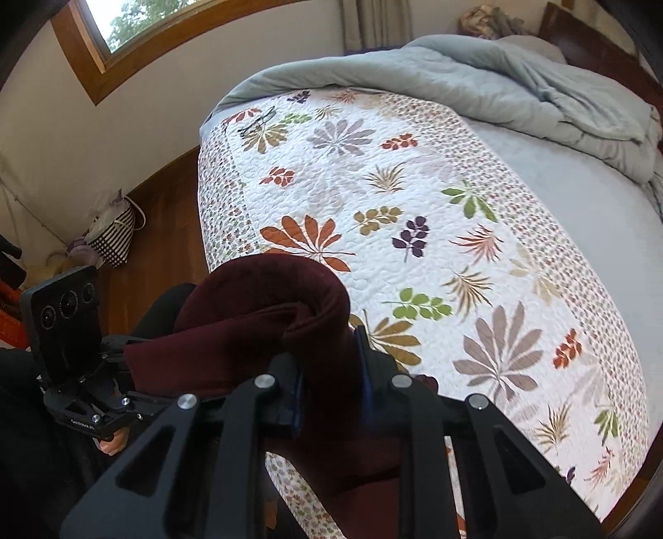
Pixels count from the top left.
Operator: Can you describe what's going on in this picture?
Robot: A black gripper is around a dark maroon piece of fabric in front of a bed with a leaf-patterned quilt, with a window and wooden floor visible behind.
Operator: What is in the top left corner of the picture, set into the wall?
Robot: It is a window with a brown frame and greenery outside.
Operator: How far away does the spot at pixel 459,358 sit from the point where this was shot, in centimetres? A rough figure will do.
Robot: 33 cm
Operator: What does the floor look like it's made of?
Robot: Dark reddish-brown wood.
